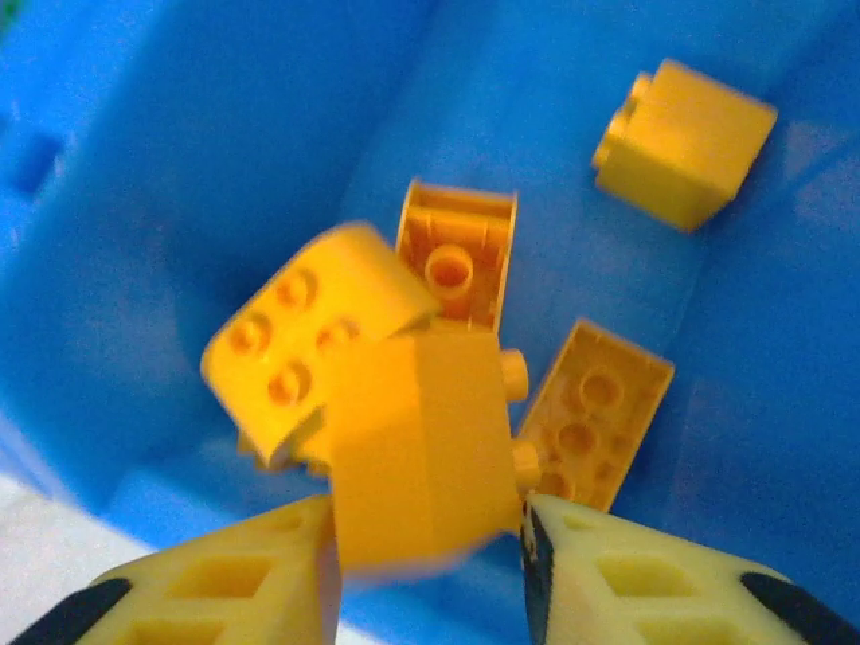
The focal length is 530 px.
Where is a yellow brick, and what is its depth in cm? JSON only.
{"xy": [676, 153], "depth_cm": 15.9}
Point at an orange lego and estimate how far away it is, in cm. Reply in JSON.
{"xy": [601, 393], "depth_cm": 15.9}
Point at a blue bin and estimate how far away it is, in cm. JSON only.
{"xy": [371, 106], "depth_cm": 17.9}
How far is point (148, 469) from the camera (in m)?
0.129
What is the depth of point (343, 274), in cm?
12.9
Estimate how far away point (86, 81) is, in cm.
8.7
